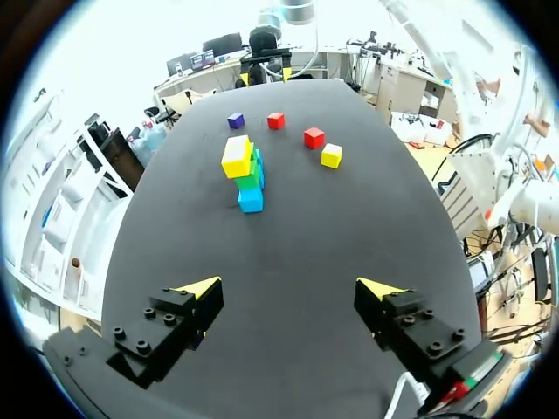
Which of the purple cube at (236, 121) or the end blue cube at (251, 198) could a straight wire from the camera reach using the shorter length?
the end blue cube

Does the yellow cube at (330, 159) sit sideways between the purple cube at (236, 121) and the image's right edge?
yes

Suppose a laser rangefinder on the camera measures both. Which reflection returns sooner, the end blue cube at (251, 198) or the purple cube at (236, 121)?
the end blue cube

